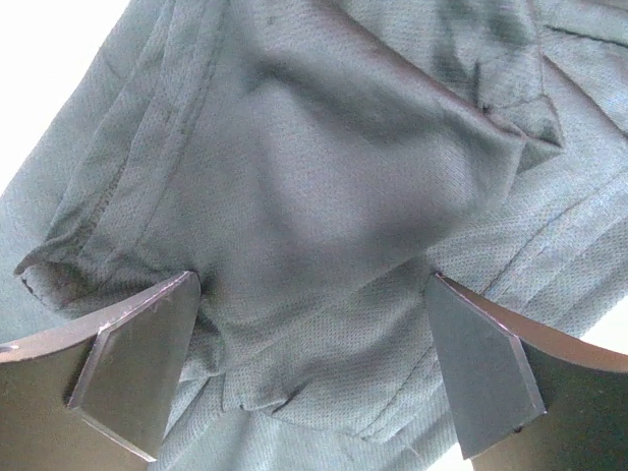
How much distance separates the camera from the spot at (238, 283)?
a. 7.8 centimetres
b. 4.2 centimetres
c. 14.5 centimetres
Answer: c. 14.5 centimetres
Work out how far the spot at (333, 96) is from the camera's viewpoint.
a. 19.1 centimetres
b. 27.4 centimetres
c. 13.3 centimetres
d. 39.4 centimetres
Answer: c. 13.3 centimetres
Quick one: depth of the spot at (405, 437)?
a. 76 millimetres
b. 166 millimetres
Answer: b. 166 millimetres
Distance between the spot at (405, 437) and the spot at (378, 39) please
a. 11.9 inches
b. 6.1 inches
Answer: b. 6.1 inches
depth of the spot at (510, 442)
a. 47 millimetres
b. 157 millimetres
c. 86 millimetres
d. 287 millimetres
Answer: c. 86 millimetres
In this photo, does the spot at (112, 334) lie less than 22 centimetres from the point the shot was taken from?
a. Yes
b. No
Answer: a. Yes
